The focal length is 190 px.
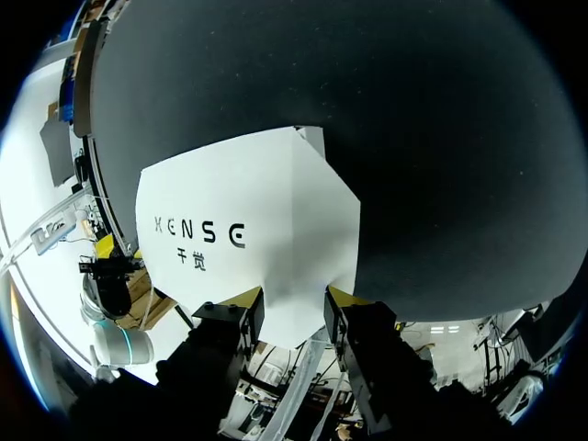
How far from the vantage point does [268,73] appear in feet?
0.367

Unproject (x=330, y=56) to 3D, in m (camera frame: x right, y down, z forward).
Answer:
(0.023, -0.109, 0.092)

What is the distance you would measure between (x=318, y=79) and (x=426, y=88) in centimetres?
7.2

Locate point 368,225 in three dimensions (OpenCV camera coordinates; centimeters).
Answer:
(5.4, 0.3, 13.7)

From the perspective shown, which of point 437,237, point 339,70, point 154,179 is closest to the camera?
point 339,70

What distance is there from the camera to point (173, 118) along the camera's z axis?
163mm

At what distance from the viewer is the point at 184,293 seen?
0.519ft

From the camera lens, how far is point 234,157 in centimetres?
10.6

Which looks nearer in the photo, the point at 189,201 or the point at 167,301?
the point at 189,201

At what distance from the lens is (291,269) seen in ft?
0.334

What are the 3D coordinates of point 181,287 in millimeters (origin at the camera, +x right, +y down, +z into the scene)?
(-113, 65, 158)

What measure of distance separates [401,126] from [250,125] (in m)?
0.111

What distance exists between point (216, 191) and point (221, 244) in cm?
3.5

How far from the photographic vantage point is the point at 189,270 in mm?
143

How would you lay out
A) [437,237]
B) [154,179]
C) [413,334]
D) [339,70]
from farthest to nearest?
1. [413,334]
2. [154,179]
3. [437,237]
4. [339,70]

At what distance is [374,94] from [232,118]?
111mm

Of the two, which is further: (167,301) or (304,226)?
(167,301)

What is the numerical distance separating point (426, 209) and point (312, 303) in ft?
0.332

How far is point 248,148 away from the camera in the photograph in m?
0.101

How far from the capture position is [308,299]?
11.0 centimetres

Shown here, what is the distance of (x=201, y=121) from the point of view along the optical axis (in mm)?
152

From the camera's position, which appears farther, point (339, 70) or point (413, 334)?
point (413, 334)

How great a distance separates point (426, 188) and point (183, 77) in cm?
24.5
